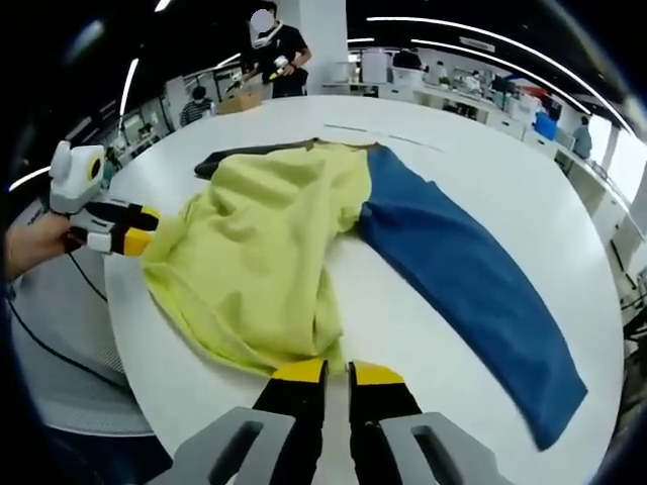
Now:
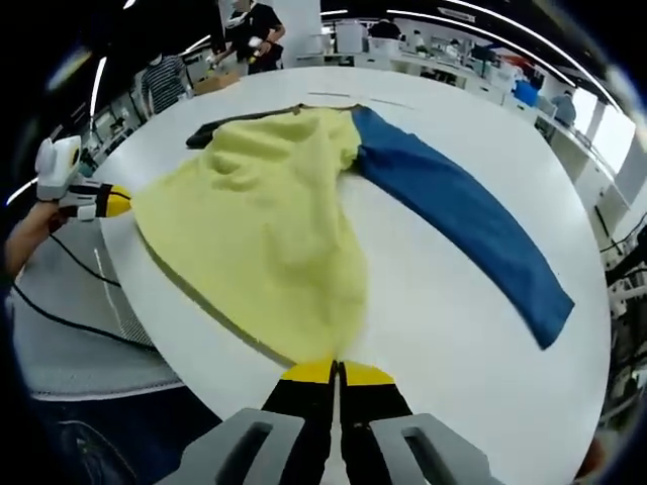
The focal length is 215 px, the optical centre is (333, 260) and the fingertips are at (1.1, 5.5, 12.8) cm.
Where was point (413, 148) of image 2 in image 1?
[431, 203]
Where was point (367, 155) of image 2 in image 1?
[372, 214]
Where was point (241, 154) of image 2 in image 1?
[240, 194]
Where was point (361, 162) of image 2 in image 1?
[363, 224]
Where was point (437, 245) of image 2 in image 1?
[437, 331]
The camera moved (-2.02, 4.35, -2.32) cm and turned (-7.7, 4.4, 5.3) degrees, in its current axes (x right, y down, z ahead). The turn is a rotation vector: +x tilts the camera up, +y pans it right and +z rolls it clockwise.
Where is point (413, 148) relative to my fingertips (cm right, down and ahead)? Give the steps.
Match in image 1: (431, 203)
Lens distortion: too large to triangulate
Estimated depth ≈ 24.2 cm
Right of the camera ≈ 10.6 cm
Down from the camera ≈ -15.0 cm
Offset = (right, down, depth) − fingertips = (10.6, -15.0, 24.2) − (1.1, 5.5, 12.8) = (9.5, -20.5, 11.4) cm
Between the fingers? no
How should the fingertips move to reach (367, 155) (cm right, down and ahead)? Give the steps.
Match in image 1: (372, 214)
Lens distortion: too large to triangulate
Estimated depth ≈ 21.7 cm
Right of the camera ≈ 3.7 cm
Down from the camera ≈ -11.8 cm
Offset = (right, down, depth) − fingertips = (3.7, -11.8, 21.7) − (1.1, 5.5, 12.8) = (2.6, -17.3, 8.9) cm
Between the fingers? no
